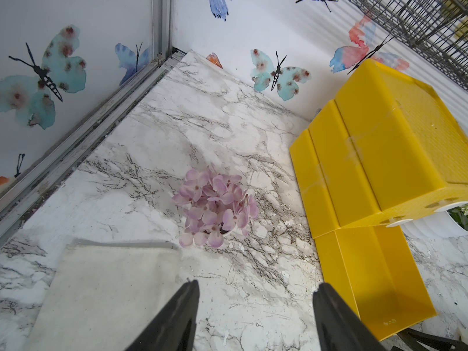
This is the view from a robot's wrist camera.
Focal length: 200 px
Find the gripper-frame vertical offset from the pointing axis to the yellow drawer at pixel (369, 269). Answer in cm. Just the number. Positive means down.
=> 24.6
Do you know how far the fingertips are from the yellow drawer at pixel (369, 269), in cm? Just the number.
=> 40.2
